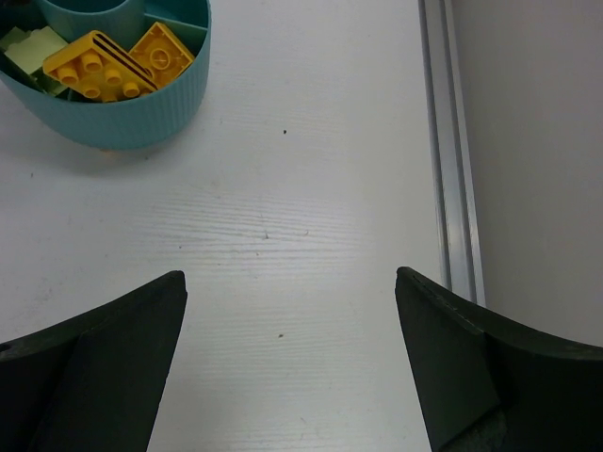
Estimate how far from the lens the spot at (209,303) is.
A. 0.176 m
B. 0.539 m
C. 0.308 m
C. 0.308 m
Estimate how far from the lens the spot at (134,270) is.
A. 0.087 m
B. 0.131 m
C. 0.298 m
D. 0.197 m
C. 0.298 m
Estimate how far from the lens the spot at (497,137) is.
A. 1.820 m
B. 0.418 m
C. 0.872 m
B. 0.418 m
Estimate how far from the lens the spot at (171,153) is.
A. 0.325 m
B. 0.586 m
A. 0.325 m
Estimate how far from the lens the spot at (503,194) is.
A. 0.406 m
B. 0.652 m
A. 0.406 m
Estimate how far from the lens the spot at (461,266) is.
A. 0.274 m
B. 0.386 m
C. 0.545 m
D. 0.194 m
B. 0.386 m
